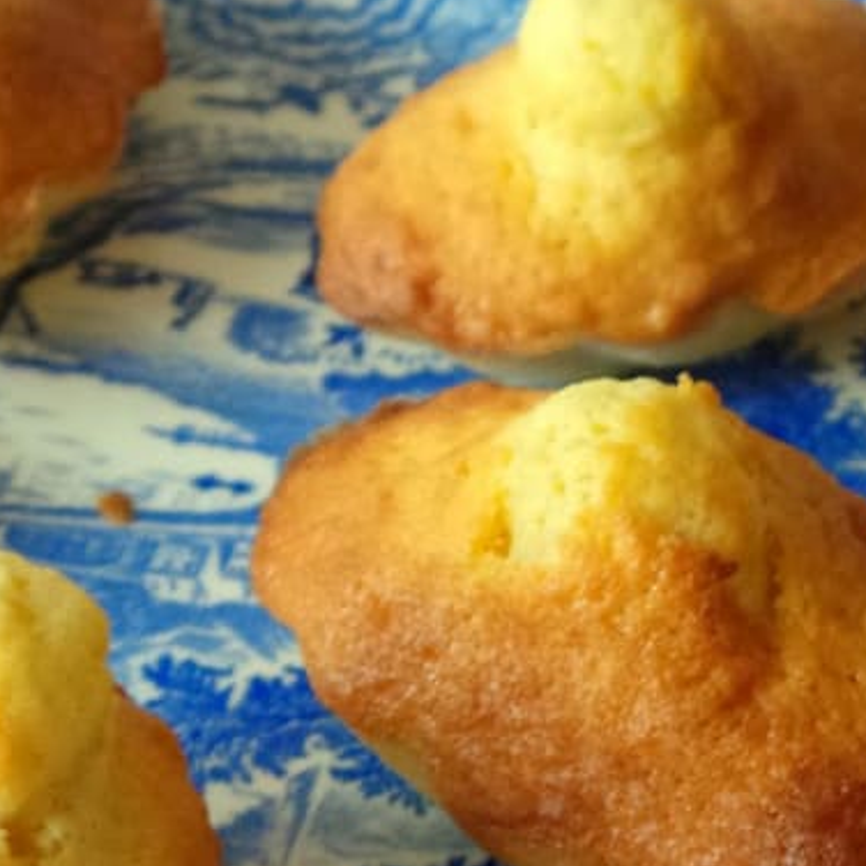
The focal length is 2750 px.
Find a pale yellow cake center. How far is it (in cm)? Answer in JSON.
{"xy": [634, 475], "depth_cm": 22.2}
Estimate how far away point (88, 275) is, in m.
0.28
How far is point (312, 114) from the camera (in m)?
0.30
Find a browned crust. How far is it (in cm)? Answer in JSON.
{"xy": [680, 696], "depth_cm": 22.2}
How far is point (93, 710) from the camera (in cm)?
21.3
